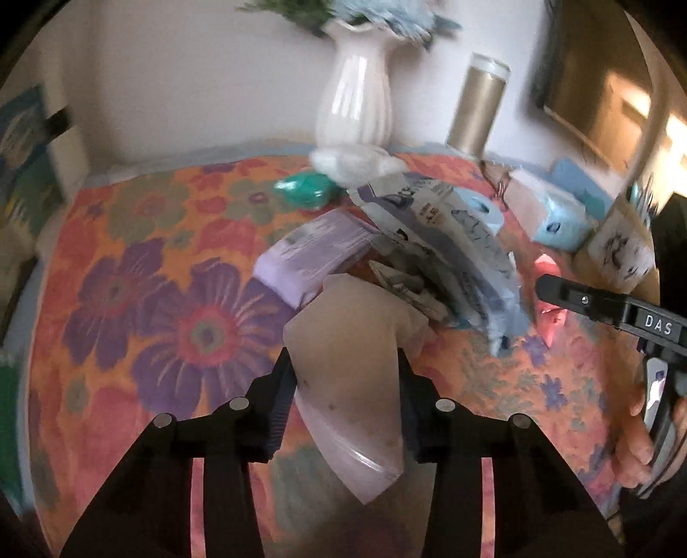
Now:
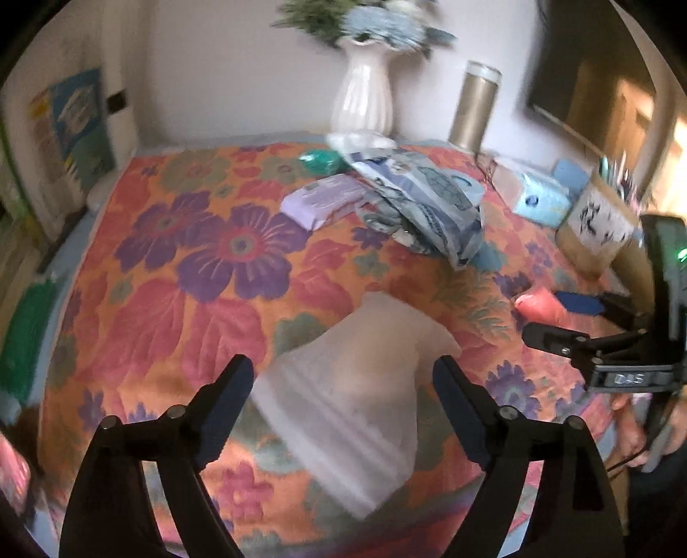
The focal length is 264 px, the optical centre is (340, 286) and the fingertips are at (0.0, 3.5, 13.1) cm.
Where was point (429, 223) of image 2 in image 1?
[464, 293]
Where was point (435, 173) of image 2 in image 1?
[471, 219]
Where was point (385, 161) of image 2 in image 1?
[410, 204]
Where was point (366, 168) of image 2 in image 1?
[384, 214]
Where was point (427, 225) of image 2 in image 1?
[461, 294]
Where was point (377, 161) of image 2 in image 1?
[398, 202]
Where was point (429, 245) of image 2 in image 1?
[459, 318]
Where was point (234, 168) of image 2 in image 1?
[194, 201]
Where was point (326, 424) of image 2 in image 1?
out of view
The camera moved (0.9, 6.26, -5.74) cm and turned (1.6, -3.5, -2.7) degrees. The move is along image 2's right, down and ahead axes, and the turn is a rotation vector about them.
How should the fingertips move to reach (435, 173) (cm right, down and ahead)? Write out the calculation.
Same point in image 1: (471, 219)
Lens distortion: too large to triangulate
Estimated depth: about 19.7 cm
Right of the camera: about 8.0 cm
Down from the camera: about -9.5 cm
Offset = (right, down, depth) - fingertips = (8.0, -9.5, 19.7) - (0.0, 3.5, 13.1) = (8.0, -13.0, 6.6) cm
Is that point where the fingertips would close? no
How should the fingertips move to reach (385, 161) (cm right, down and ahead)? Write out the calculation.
Same point in image 1: (410, 204)
Lens distortion: too large to triangulate
Estimated depth: about 19.1 cm
Right of the camera: about 3.6 cm
Down from the camera: about -9.9 cm
Offset = (right, down, depth) - fingertips = (3.6, -9.9, 19.1) - (0.0, 3.5, 13.1) = (3.6, -13.4, 6.0) cm
Is that point where the fingertips would close? no
